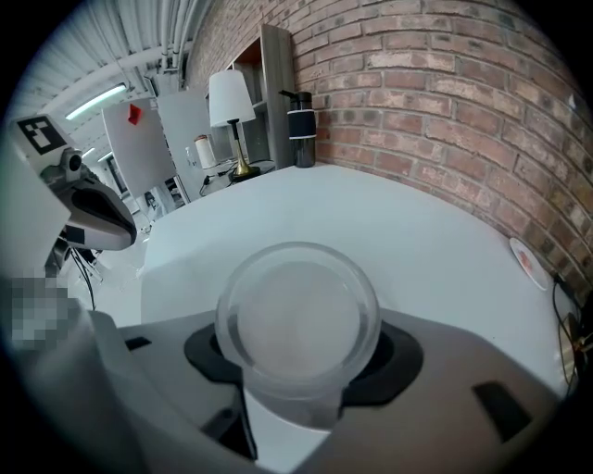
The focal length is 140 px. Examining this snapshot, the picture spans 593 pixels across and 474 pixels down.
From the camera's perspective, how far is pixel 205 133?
1081mm

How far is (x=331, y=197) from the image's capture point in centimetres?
28.5

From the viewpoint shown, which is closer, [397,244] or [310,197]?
[397,244]

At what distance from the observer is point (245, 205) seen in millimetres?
287

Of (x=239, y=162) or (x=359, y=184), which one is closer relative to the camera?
(x=359, y=184)

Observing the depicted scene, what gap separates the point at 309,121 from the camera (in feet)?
1.203

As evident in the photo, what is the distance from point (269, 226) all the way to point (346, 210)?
14.0 centimetres

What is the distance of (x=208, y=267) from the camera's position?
167mm

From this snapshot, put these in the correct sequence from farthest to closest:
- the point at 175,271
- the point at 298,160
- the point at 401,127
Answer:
the point at 298,160 > the point at 401,127 > the point at 175,271

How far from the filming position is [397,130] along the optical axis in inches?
10.96

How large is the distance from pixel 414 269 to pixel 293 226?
0.179 metres

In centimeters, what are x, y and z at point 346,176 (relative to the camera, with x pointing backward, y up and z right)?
(-38.4, 17.8, 13.7)

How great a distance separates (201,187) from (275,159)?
1.059ft

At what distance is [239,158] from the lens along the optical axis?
1.517 ft

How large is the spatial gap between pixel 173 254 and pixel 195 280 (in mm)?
87

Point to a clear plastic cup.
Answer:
[298,316]

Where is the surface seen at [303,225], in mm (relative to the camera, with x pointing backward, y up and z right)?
(-220, 18, 6)

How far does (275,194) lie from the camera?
313mm
